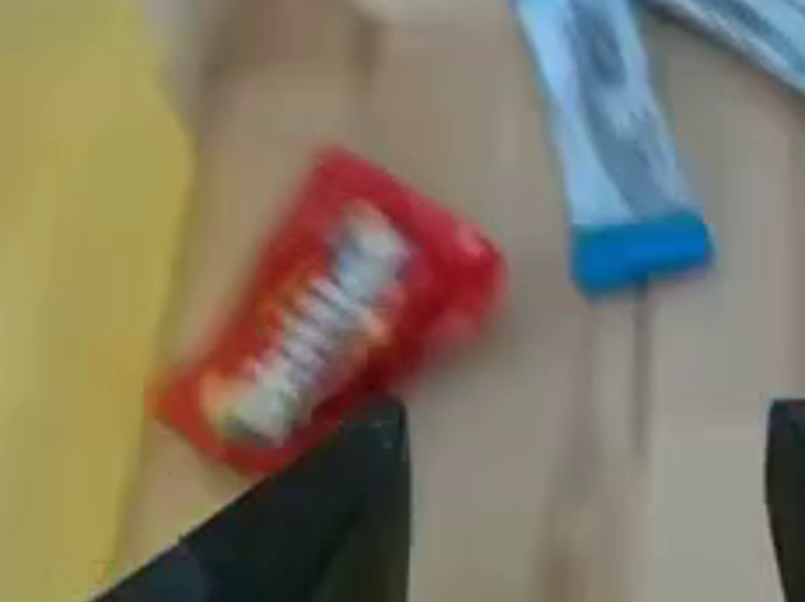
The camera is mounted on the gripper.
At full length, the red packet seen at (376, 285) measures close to seventy-seven millimetres.
